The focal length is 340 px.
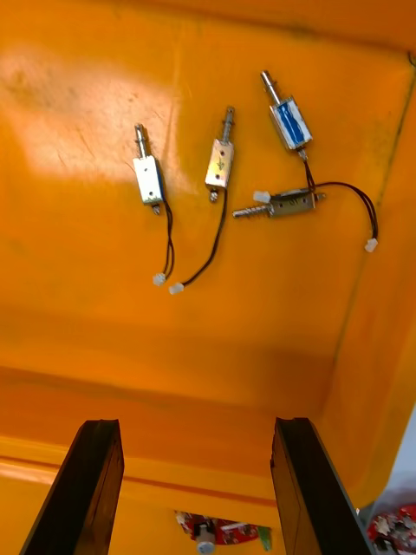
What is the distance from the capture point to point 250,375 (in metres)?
0.266

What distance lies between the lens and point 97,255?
0.248 metres

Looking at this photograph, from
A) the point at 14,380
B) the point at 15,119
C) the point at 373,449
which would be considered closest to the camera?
the point at 373,449

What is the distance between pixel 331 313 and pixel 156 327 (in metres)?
0.132

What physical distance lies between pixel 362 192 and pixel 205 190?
0.108 meters

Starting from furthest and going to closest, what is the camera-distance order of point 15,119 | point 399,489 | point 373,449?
1. point 399,489
2. point 15,119
3. point 373,449

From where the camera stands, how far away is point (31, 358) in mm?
268

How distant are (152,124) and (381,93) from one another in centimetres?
15.2

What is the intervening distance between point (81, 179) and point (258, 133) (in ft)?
0.412

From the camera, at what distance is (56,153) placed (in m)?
0.233

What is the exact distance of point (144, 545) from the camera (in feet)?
1.000

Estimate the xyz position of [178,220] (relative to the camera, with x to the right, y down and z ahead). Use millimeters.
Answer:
(-15, -34, 241)

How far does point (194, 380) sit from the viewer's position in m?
0.268

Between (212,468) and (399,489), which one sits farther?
(399,489)

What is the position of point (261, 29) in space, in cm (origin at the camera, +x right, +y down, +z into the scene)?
(3.9, -15.2, 21.4)

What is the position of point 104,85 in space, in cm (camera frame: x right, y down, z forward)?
(-6.3, -12.1, 22.3)

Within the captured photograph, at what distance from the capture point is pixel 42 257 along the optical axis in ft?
0.818

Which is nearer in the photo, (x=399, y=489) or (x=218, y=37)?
(x=218, y=37)

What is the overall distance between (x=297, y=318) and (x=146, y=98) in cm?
18.8

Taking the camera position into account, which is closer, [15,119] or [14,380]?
[15,119]

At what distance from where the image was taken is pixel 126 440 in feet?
0.729

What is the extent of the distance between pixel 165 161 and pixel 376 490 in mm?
251

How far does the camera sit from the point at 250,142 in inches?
9.00
